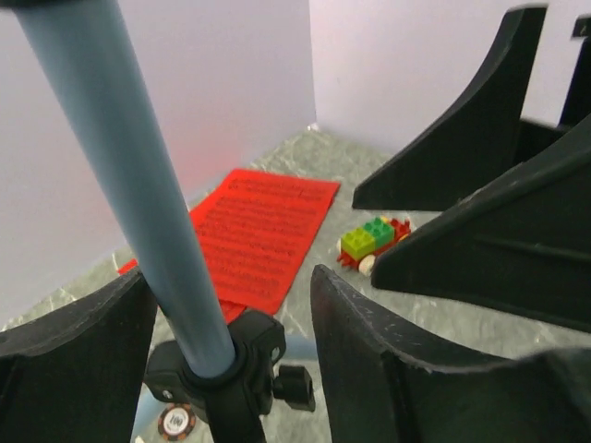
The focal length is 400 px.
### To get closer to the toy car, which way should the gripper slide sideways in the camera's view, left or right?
Right.

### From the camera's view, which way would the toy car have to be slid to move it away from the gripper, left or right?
Right.

